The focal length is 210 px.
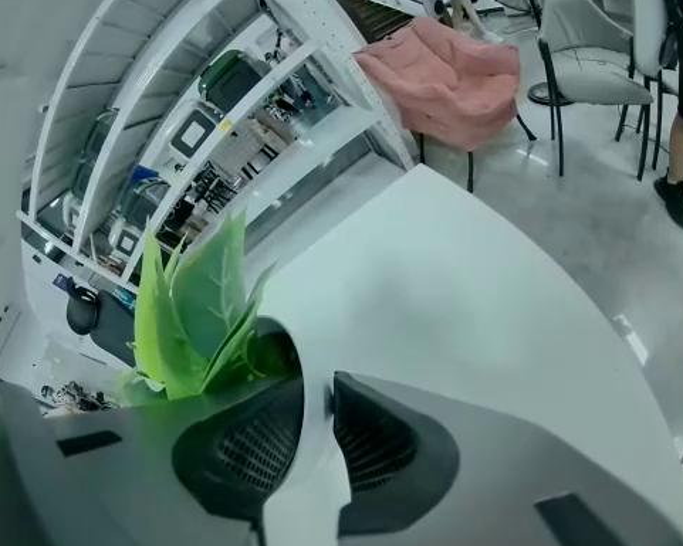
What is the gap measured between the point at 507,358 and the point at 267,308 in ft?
0.95

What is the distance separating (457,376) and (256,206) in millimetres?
1229

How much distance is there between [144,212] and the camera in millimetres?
987

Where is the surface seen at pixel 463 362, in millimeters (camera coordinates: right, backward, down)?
(88, -138, 64)

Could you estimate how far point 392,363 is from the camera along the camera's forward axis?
16.9 cm

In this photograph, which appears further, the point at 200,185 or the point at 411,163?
the point at 200,185

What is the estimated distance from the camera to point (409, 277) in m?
0.20

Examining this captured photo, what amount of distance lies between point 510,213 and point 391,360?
1248 mm

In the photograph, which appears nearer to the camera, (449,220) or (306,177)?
(449,220)

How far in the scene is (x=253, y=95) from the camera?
69.3 centimetres

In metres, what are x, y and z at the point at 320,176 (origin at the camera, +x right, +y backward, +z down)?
(-0.166, -1.655, -0.795)

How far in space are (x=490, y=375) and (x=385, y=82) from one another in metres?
1.34

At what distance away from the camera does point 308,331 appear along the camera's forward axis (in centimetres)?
24.1

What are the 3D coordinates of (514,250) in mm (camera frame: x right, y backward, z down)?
(139, -148, -17)

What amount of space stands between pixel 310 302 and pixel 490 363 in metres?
0.20

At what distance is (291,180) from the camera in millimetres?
1043

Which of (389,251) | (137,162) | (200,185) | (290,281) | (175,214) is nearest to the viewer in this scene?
(389,251)

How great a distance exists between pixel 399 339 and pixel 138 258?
162.7 cm

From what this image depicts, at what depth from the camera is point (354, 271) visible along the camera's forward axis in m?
0.24

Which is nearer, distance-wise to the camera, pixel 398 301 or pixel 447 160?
pixel 398 301

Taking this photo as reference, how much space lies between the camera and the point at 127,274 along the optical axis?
1.08 metres

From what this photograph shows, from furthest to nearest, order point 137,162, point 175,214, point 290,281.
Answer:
1. point 175,214
2. point 137,162
3. point 290,281

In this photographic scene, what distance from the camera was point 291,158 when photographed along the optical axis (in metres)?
1.21
